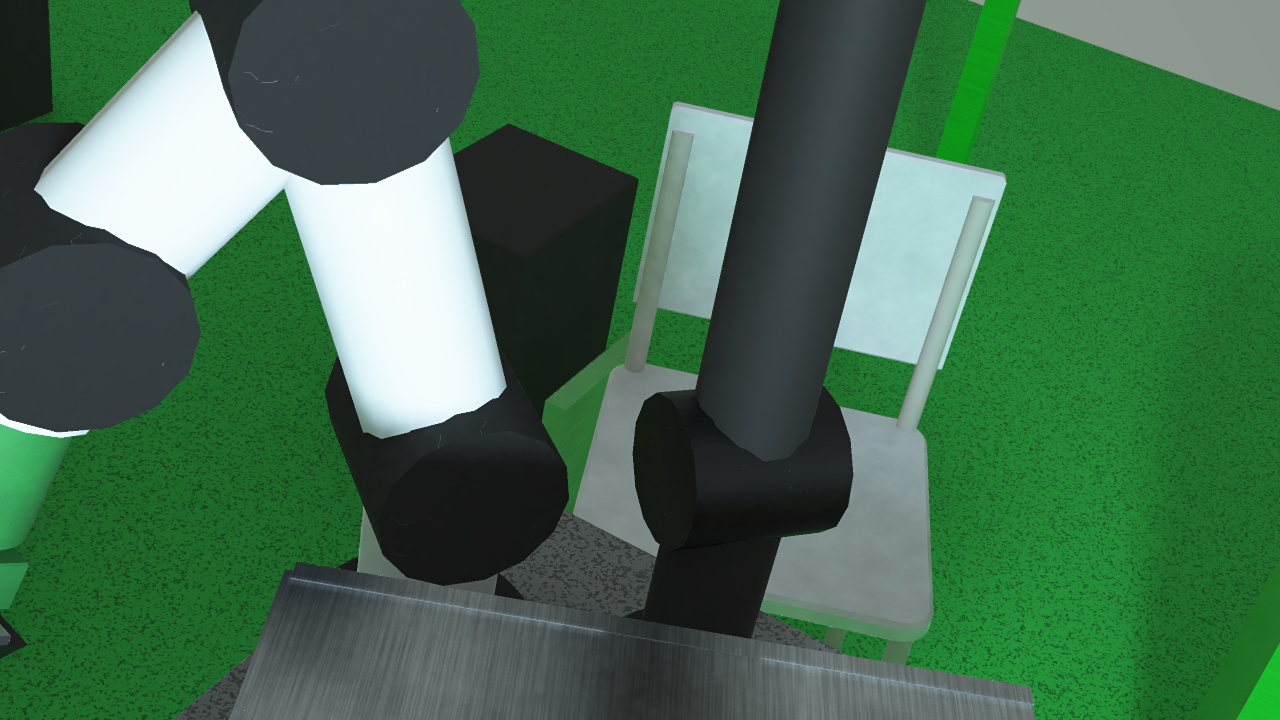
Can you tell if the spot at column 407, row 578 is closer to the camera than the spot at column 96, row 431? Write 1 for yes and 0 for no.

1

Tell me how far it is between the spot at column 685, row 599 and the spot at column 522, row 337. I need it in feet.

5.0

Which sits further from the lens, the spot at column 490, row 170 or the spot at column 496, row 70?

spot at column 496, row 70

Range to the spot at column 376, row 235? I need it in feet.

2.4

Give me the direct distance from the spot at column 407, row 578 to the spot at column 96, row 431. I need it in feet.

5.9

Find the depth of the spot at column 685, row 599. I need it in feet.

2.9

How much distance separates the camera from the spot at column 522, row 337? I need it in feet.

7.8

